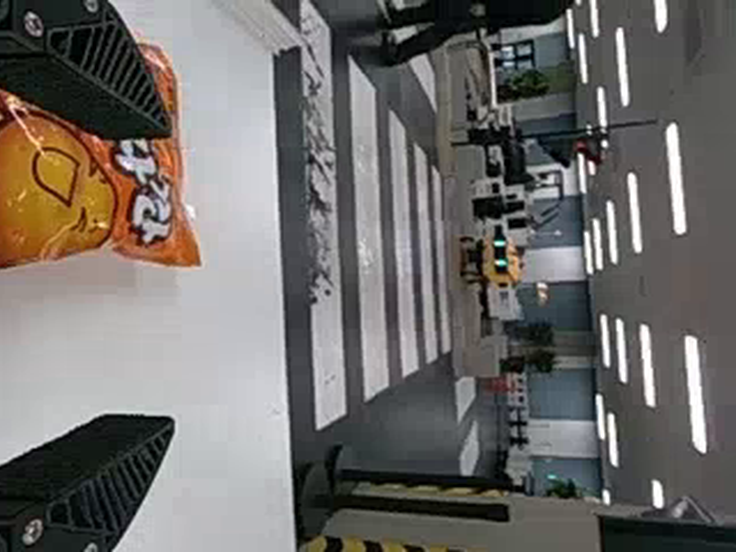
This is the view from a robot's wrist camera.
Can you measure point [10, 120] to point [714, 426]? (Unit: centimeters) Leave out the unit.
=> 618.3
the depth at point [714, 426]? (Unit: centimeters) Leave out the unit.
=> 500.6
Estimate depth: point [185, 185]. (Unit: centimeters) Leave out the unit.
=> 45.2
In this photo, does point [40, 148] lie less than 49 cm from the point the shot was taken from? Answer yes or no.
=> yes
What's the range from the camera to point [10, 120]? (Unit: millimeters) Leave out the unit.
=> 221
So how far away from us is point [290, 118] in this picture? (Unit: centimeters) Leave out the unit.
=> 236.4
